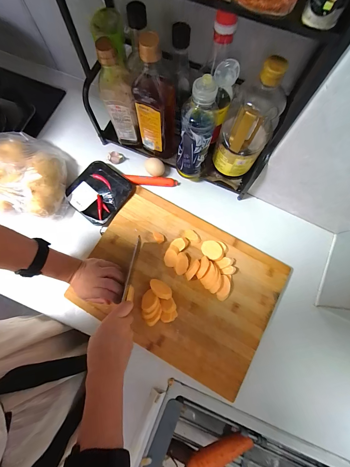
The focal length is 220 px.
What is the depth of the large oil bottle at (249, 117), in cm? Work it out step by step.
Endpoints: (283, 57), (223, 175)
Actual size ≈ 25.8 cm
Size in the image = √((283 - 223)² + (175 - 57)²) = 132 px
Depth = focal length × actual size / size in the image = 220 × 25.8 / 132 = 43.0 cm
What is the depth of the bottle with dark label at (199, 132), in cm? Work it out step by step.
Endpoints: (204, 74), (192, 179)
Actual size ≈ 21.7 cm
Size in the image = √((204 - 192)² + (179 - 74)²) = 106 px
Depth = focal length × actual size / size in the image = 220 × 21.7 / 106 = 45.0 cm
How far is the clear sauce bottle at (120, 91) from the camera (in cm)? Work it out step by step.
Endpoints: (106, 37), (124, 144)
Actual size ≈ 22.6 cm
Size in the image = √((124 - 106)² + (144 - 37)²) = 109 px
Depth = focal length × actual size / size in the image = 220 × 22.6 / 109 = 45.6 cm
